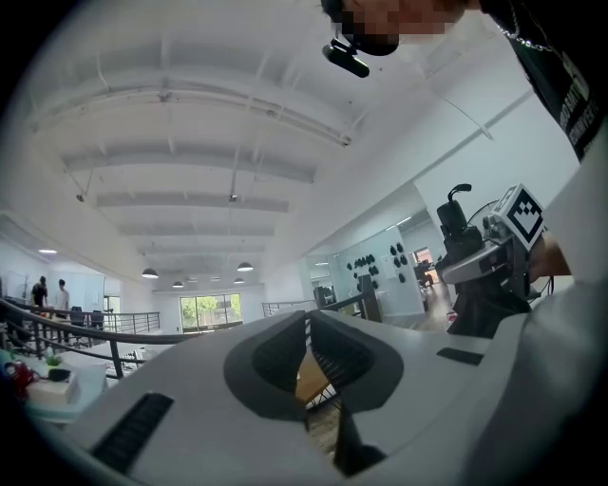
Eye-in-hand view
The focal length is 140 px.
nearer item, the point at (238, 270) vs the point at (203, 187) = The point at (203, 187)
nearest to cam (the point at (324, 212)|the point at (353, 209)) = The point at (353, 209)
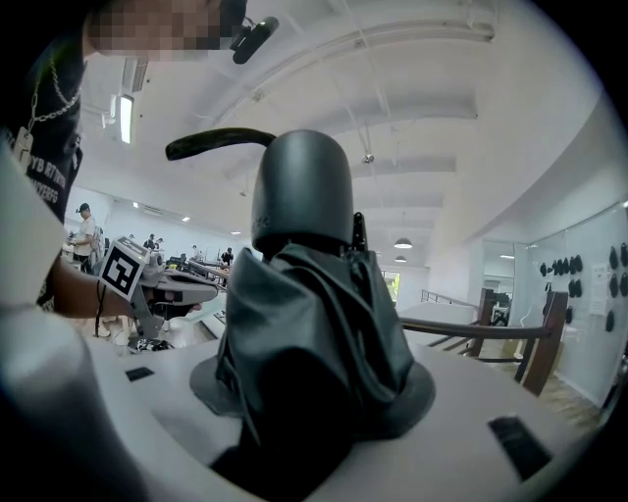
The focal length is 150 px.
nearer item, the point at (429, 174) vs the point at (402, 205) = The point at (429, 174)
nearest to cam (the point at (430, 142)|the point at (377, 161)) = The point at (430, 142)
